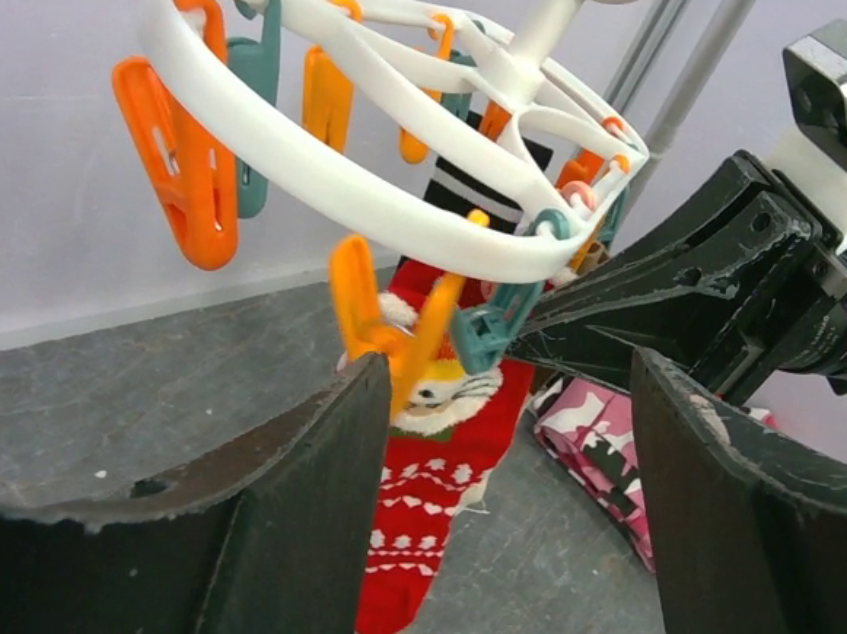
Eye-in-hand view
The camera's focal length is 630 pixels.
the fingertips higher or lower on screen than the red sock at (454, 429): higher
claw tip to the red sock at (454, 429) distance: 151 mm
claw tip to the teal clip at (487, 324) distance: 63 mm
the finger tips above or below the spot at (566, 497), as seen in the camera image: above
